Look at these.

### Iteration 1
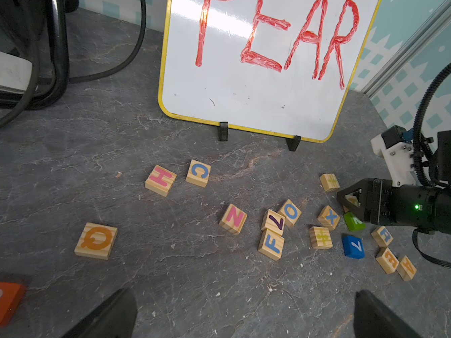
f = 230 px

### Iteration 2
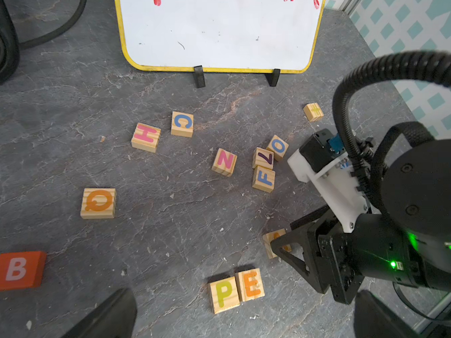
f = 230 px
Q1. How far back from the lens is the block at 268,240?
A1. 304 millimetres

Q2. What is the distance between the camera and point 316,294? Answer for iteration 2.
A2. 295 millimetres

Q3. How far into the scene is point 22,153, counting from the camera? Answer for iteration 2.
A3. 271 millimetres

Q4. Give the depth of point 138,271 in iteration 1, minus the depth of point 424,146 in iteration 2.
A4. 122 millimetres

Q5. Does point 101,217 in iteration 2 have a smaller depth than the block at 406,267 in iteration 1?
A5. yes

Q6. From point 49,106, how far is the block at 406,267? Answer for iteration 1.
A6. 609 millimetres

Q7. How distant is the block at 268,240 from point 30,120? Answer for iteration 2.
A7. 326 millimetres

